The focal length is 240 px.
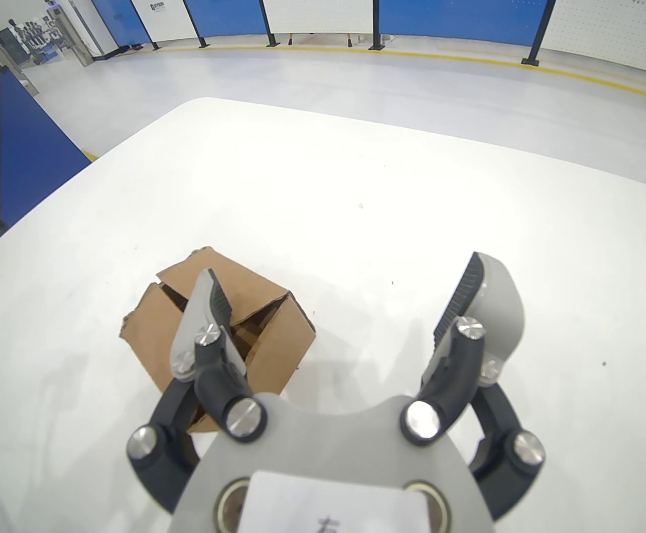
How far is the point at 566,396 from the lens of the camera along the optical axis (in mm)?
158

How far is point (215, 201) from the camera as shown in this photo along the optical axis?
32.2 centimetres

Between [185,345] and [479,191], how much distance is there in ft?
1.046

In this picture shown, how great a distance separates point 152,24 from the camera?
3229mm

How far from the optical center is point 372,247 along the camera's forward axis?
25.1 cm

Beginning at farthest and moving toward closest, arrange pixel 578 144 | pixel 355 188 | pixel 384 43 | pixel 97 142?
pixel 384 43
pixel 97 142
pixel 578 144
pixel 355 188

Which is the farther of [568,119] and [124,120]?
[124,120]

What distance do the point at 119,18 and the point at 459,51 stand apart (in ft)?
15.904

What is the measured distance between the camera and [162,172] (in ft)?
1.255

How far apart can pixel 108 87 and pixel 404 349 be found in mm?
4529

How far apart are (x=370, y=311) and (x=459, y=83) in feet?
7.613

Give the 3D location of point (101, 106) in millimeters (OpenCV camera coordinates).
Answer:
(-2566, -1691, 2504)

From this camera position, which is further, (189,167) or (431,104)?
(431,104)

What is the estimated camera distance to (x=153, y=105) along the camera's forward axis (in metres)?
2.285

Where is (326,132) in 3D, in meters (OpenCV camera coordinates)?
(-0.001, -0.200, 0.390)

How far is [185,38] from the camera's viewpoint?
324.8cm

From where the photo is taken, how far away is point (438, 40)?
2.296 m
